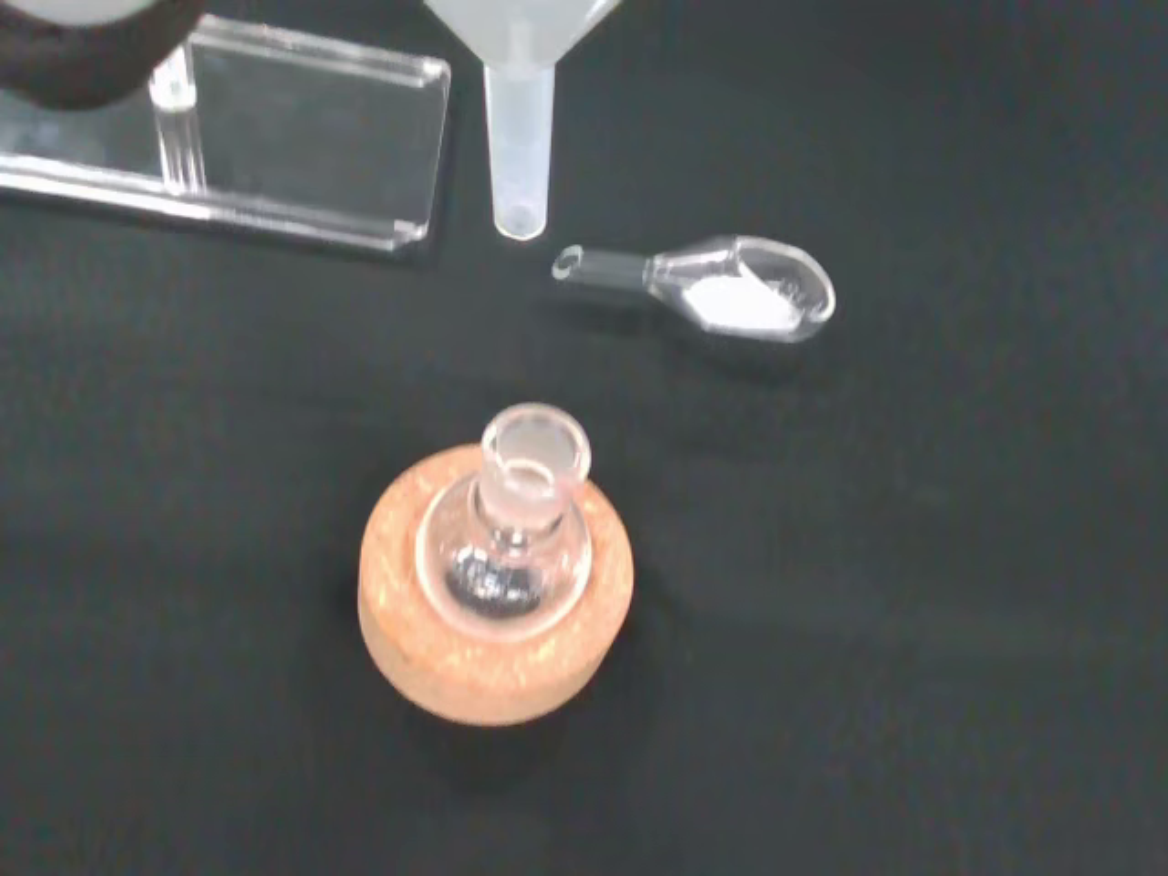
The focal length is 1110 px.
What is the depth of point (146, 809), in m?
0.290
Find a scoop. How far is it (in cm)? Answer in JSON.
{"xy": [743, 287], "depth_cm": 41.6}
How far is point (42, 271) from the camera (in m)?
0.371
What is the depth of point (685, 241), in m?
0.439
